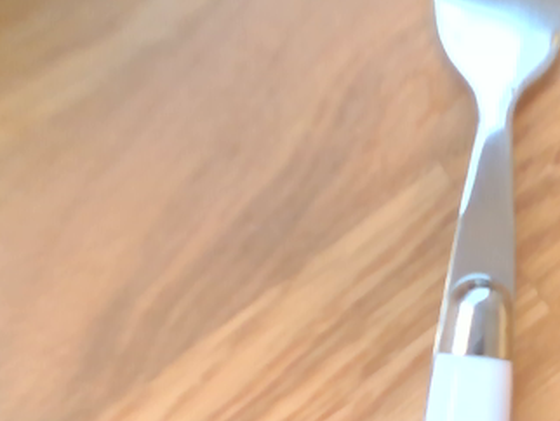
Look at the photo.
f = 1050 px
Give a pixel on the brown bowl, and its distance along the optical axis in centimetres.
brown bowl not found
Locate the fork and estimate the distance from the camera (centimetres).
(475, 392), 17 centimeters
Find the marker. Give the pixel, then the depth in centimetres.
not in frame
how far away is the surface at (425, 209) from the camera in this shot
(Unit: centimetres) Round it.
roughly 19 centimeters
